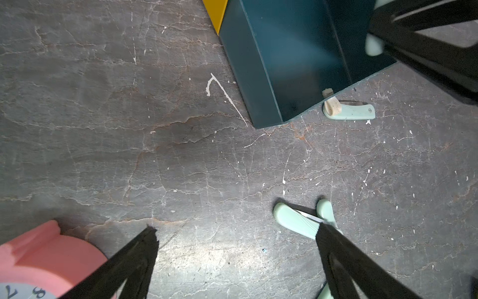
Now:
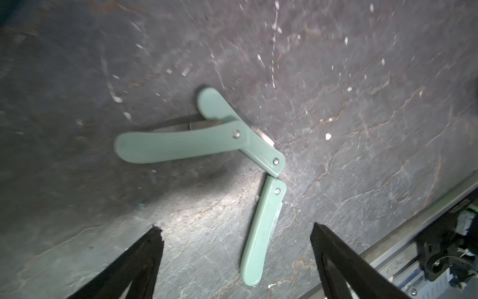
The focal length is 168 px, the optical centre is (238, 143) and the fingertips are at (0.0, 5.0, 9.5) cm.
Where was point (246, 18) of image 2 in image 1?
[353, 170]
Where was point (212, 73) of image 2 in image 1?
[328, 191]
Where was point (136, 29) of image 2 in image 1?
[306, 152]
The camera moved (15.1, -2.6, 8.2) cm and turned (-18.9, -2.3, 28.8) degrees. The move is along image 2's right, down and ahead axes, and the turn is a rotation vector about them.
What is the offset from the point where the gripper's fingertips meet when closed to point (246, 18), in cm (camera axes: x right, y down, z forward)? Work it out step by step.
Same point in image 1: (353, 170)
Lens distortion: small
With the camera's turn undone = (353, 170) rotated by (18.9, 2.3, -28.8) degrees = (355, 50)
Parallax in x = 355 − 246 = 109 px
Pixels from centre = 355 − 238 = 117 px
Depth = (focal length × move right − pixels from centre × move ahead) / parallax = (168 × 15.1 − 117 × 8.2) / 109 = (2536.8 − 959.4) / 109 = 1577.4 / 109 = 14.5 cm
Right of the camera ≈ 0.6 cm
Down from the camera ≈ -10.1 cm
Offset = (right, down, depth) − fingertips = (0.6, -10.1, 14.5) − (0.0, 5.0, 9.5) = (0.6, -15.1, 5.0) cm
Between the fingers? no
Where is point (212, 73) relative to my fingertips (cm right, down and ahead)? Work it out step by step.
Same point in image 1: (328, 191)
Lens distortion: small
With the camera's turn undone = (328, 191) rotated by (18.9, 2.3, -28.8) degrees = (336, 85)
Parallax in x = 336 − 212 = 124 px
Pixels from centre = 336 − 238 = 98 px
Depth = (focal length × move right − pixels from centre × move ahead) / parallax = (168 × 15.1 − 98 × 8.2) / 124 = (2536.8 − 803.6) / 124 = 1733.2 / 124 = 14.0 cm
Right of the camera ≈ -2.2 cm
Down from the camera ≈ -5.4 cm
Offset = (right, down, depth) − fingertips = (-2.2, -5.4, 14.0) − (0.0, 5.0, 9.5) = (-2.2, -10.4, 4.5) cm
Between the fingers? no
